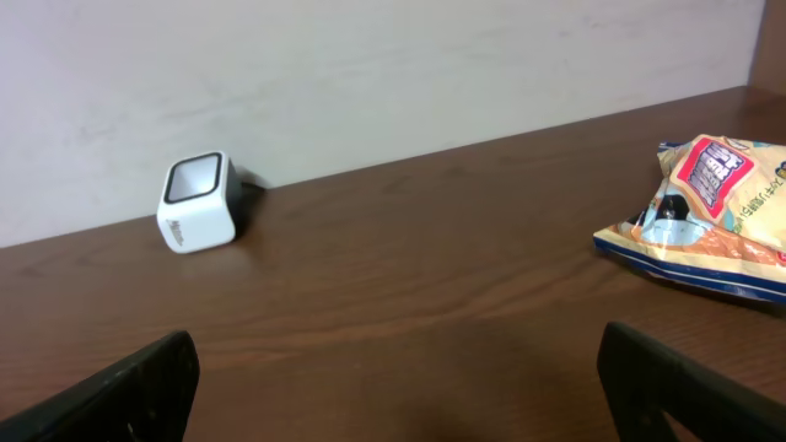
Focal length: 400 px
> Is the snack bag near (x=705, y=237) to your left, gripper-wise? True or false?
False.
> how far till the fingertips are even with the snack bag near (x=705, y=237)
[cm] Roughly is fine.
The fingertips would draw level with the snack bag near (x=705, y=237) after a forward move of 17 centimetres.
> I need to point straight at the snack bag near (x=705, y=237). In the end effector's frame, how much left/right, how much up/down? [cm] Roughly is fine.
The alignment correction needed for the snack bag near (x=705, y=237) in gripper coordinates is 22 centimetres right and 5 centimetres down.
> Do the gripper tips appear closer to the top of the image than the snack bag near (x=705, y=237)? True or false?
False.
